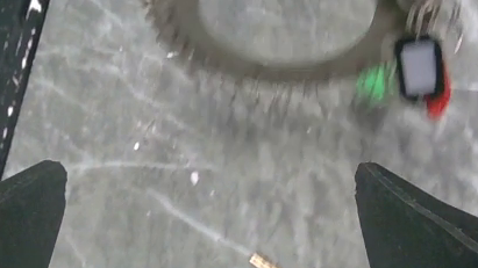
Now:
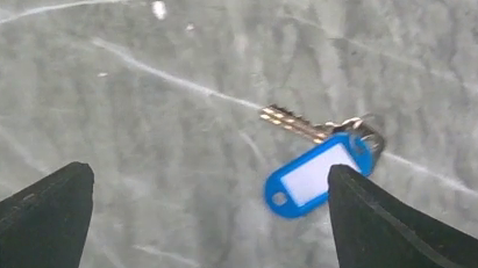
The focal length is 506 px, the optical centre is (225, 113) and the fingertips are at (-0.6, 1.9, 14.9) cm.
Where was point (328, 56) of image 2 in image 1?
[300, 227]
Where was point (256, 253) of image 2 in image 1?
out of view
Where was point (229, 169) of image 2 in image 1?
out of view
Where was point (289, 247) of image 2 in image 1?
out of view
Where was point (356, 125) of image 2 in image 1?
out of view
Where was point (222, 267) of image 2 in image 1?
out of view
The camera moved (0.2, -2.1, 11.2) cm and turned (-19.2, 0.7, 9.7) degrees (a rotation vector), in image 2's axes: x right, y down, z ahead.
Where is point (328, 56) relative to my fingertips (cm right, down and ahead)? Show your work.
Same point in image 1: (300, 227)
Lens distortion: small
With the camera's turn undone = (300, 227) rotated by (19.2, -0.7, -9.7) degrees = (296, 43)
Parallax in x = 296 - 328 = -32 px
Pixels from centre = 296 - 225 = 71 px
Depth = (focal length * move right - pixels from centre * move ahead) / parallax = (506 * 0.2 - 71 * 11.2) / (-32) = (101.2 - 795.2) / (-32) = -694 / (-32) = 21.7 cm
Right of the camera = (x - centre x) * depth / focal length = (328 - 225) * 21.7 / 506 = 4.4 cm
Down from the camera = (y - centre y) * depth / focal length = (56 - 113) * 21.7 / 506 = -2.4 cm
Offset = (right, down, depth) - fingertips = (4.4, -2.4, 21.7) - (-0.6, 1.9, 14.9) = (5.0, -4.3, 6.8) cm
Between the fingers? no
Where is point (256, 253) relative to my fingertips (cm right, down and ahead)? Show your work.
Same point in image 1: out of view, so can't triangulate
Depth by eye ≈ 22.2 cm
Right of the camera = (x - centre x) * depth / focal length = (256 - 225) * 22.2 / 506 = 1.4 cm
Down from the camera = (y - centre y) * depth / focal length = (253 - 113) * 22.2 / 506 = 6.1 cm
Offset = (right, down, depth) - fingertips = (1.4, 6.1, 22.2) - (-0.6, 1.9, 14.9) = (2.0, 4.2, 7.3) cm
Between the fingers? no
